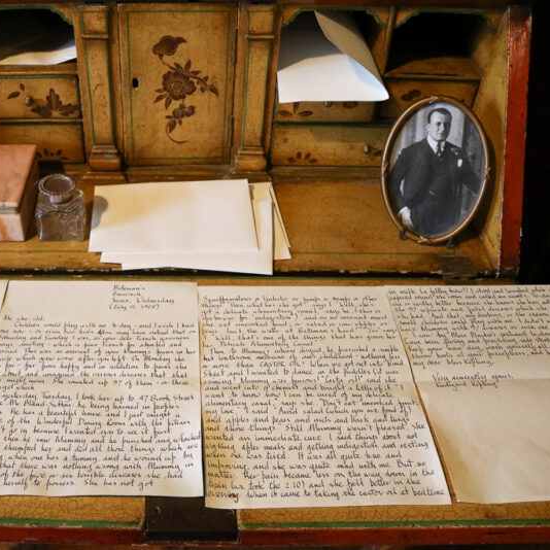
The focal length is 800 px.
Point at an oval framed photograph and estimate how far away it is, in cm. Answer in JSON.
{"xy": [435, 170], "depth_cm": 86.0}
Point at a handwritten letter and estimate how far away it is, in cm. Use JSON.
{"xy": [311, 402], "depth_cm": 73.5}
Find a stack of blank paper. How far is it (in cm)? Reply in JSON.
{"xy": [190, 227], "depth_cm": 88.6}
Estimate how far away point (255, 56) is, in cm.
86.9
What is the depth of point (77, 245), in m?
0.873
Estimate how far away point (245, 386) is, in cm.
74.6
